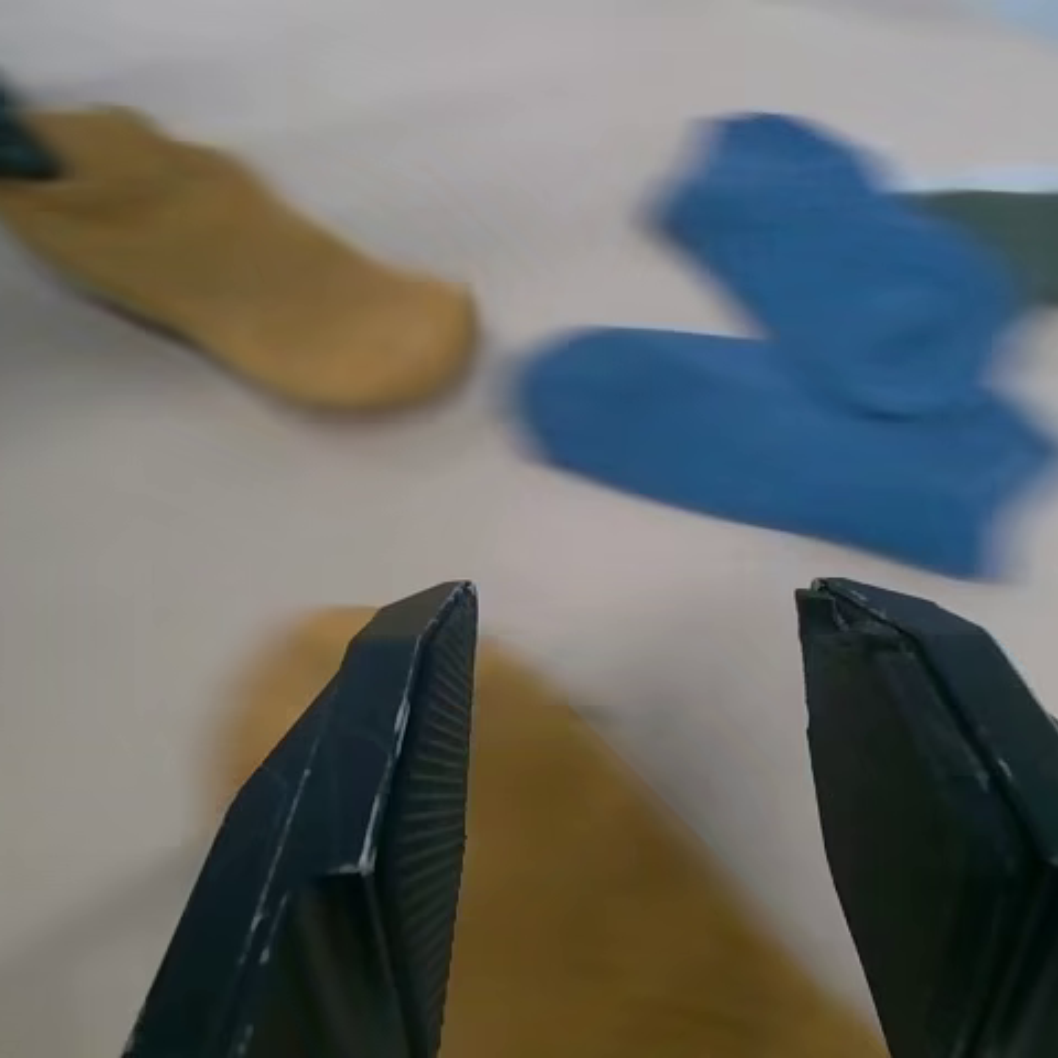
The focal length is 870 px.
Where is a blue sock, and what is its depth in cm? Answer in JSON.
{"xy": [684, 419], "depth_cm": 24.5}
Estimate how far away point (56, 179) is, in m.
0.260
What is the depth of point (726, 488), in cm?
23.7
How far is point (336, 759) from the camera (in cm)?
6.7
